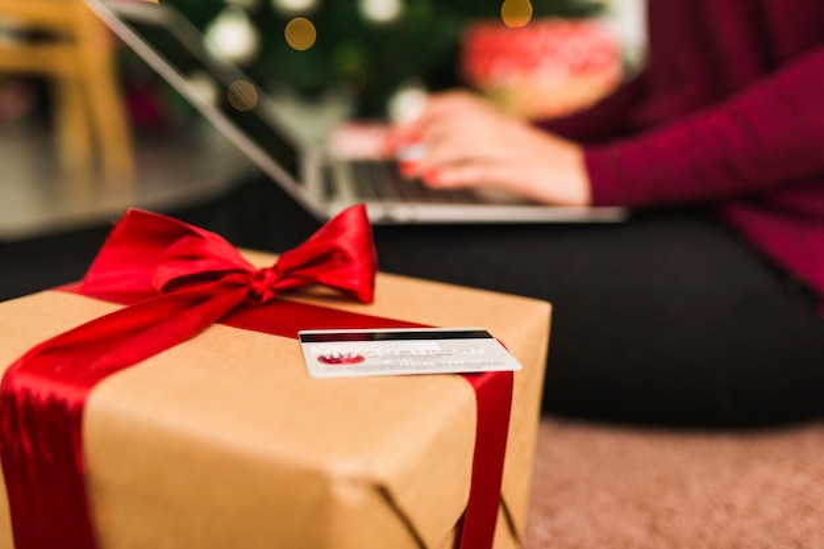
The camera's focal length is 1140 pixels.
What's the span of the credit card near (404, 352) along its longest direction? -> 8.3 cm
